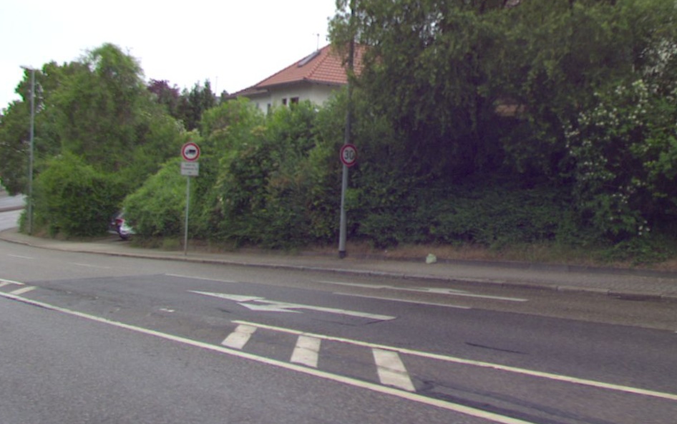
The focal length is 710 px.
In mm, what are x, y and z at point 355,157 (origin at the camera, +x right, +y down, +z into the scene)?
(488, -1465, 19757)

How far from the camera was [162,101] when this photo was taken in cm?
5231

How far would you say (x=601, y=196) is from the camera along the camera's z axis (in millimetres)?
14439

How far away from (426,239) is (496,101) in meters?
3.88

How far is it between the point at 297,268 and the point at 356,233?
2680mm

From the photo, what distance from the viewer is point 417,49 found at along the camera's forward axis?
15734 millimetres

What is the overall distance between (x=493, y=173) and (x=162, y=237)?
15611 mm

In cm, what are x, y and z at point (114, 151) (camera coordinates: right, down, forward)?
(-1242, -334, 4141)

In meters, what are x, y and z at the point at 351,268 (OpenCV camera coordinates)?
(0.34, 1.37, 17.83)

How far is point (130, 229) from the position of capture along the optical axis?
100 ft

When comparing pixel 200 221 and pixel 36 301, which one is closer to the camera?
pixel 36 301

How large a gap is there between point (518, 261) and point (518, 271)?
278 mm

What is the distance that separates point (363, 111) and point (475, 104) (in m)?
2.91

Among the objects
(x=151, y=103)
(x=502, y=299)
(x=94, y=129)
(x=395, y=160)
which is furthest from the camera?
(x=151, y=103)

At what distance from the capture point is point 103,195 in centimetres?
3831

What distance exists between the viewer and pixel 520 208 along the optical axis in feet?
53.7

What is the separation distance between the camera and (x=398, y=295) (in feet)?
41.8

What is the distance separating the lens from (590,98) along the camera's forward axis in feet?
46.1

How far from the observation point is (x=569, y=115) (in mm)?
14794

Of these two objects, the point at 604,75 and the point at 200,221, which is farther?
the point at 200,221

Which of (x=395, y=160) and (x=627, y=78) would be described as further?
(x=395, y=160)

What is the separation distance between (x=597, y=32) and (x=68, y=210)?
3080 centimetres

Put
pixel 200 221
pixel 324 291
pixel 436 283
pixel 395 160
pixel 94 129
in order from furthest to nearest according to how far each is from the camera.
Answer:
pixel 94 129 → pixel 200 221 → pixel 395 160 → pixel 436 283 → pixel 324 291
